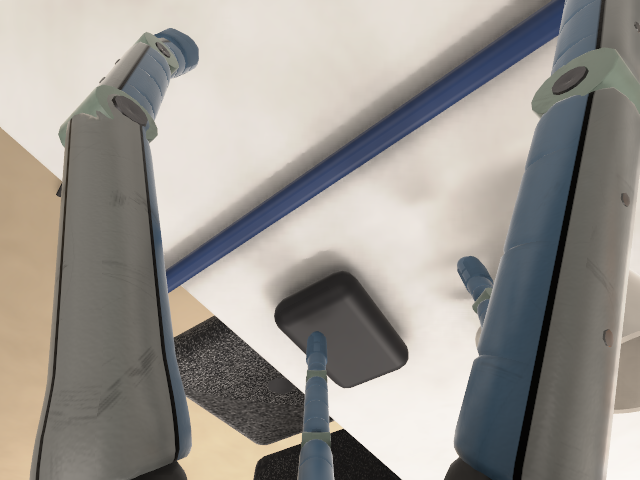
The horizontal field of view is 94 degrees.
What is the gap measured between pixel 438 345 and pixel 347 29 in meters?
0.275

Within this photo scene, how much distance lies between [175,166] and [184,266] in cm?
7.4

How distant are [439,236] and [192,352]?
23.31 inches

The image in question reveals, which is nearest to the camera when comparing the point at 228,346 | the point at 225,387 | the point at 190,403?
the point at 228,346

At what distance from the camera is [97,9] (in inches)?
6.26

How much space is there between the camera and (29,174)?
98.3 cm

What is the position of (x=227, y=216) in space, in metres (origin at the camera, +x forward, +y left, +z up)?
(0.221, 0.069, 0.018)

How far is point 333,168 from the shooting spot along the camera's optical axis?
18.7 cm

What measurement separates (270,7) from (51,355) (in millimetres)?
184

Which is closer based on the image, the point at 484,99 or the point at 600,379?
the point at 600,379

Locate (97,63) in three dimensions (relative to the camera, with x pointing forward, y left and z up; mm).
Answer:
(171, 129, 102)

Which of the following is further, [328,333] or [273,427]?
[273,427]

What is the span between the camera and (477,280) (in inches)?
6.52

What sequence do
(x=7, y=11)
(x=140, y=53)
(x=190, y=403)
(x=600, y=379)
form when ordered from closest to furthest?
(x=600, y=379) → (x=140, y=53) → (x=7, y=11) → (x=190, y=403)

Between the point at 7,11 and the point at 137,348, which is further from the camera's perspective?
the point at 7,11

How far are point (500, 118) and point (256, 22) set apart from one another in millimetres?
156

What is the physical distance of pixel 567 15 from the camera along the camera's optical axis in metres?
0.068

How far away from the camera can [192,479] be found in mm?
2111

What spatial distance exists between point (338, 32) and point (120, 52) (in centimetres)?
12.4

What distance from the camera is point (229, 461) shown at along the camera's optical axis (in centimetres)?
197.9

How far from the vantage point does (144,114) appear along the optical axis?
0.068 metres

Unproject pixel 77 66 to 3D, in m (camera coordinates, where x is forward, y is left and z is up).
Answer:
(0.172, 0.141, 0.101)

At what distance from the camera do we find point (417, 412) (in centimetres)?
35.2
